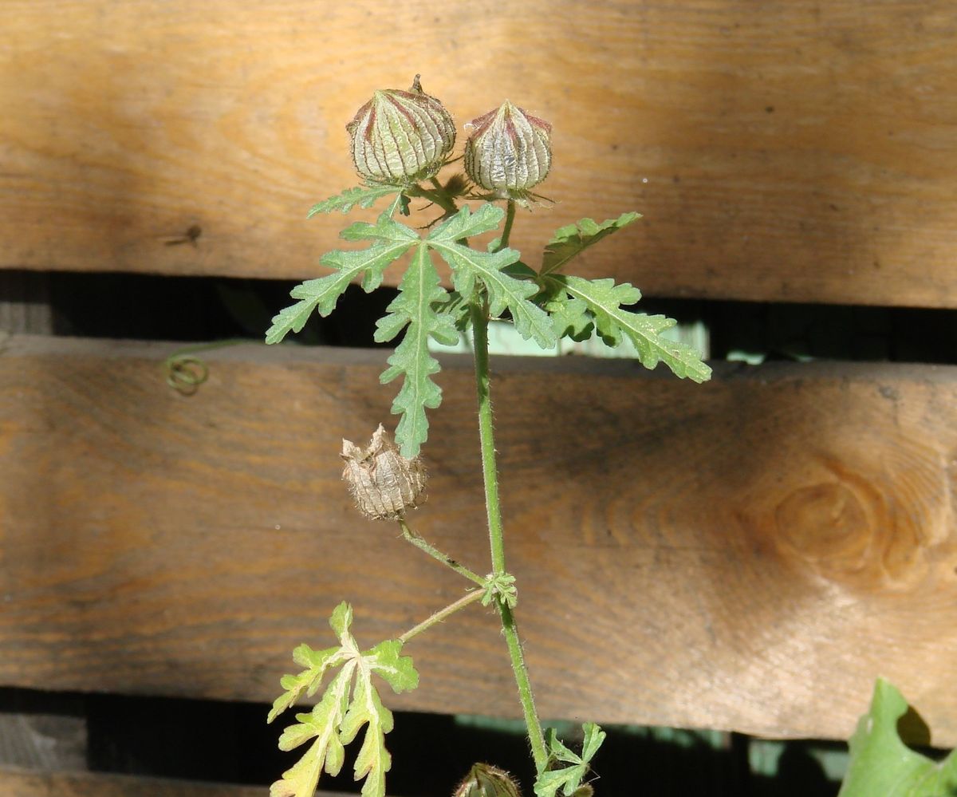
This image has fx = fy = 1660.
How much is the width of the dried brown seed capsule @ (401, 136)? Tell me briefly.
=> Close to 1.9 cm.
